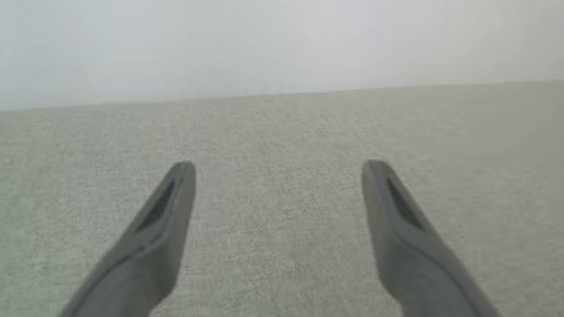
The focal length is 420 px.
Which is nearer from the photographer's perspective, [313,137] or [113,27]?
[313,137]

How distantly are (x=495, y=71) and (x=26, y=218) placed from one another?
0.666 meters

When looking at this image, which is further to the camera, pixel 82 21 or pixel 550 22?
pixel 550 22

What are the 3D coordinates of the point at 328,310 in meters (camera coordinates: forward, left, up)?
(0.183, -0.021, -0.067)

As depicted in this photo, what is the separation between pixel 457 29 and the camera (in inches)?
23.59

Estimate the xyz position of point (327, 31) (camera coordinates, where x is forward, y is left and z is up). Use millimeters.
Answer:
(545, -59, 167)

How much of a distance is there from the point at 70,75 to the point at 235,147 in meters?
0.302

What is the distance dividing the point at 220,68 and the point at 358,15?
7.64 inches

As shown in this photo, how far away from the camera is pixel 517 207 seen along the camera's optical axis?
10.09 inches

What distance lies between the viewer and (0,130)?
0.955 feet

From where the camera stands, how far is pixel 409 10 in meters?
0.563

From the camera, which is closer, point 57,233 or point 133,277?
point 133,277

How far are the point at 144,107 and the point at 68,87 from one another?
20.5cm

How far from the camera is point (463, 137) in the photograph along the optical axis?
33.1 centimetres

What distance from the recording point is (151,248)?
78mm

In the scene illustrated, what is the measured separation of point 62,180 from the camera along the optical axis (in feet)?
0.794

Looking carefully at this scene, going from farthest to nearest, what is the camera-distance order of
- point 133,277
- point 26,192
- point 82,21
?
point 82,21 > point 26,192 > point 133,277

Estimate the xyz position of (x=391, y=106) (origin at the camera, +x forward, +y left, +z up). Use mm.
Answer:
(377, -99, 48)

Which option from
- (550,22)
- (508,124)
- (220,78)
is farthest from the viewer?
(550,22)

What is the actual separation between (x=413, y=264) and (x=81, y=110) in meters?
0.317

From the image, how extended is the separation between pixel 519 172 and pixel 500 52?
425mm

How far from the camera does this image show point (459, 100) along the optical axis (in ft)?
1.320

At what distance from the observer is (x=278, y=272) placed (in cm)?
19.7
